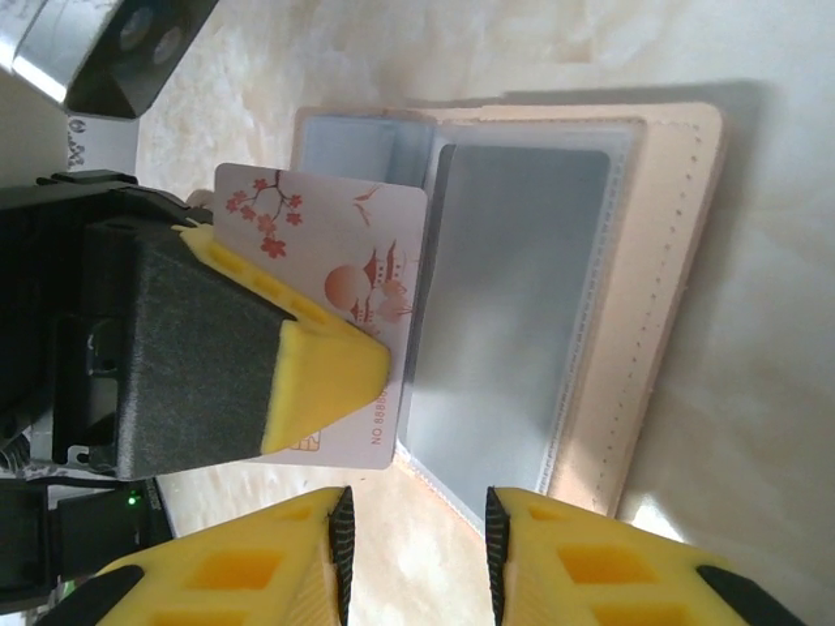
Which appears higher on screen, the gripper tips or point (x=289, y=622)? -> the gripper tips
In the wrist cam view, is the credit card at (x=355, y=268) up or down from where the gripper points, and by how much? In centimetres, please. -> up by 2.5
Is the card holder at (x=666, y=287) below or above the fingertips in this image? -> above
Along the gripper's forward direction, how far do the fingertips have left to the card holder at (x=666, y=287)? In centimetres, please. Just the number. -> 1.6
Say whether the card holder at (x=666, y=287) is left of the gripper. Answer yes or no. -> no
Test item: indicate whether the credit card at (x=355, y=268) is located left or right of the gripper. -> left
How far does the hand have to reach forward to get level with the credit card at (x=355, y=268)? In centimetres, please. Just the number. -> 6.0
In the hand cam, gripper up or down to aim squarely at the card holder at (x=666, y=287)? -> up
